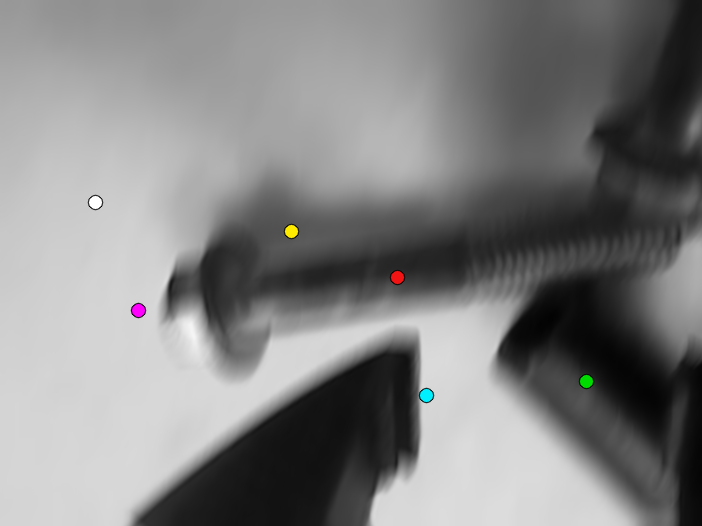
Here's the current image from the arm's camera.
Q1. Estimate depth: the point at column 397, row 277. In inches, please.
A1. 4.7

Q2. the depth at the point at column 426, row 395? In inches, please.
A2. 5.5

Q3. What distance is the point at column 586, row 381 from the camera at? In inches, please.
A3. 4.7

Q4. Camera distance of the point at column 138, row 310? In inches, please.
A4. 5.9

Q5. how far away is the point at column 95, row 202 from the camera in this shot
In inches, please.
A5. 5.5

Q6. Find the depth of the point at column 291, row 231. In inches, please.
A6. 5.2

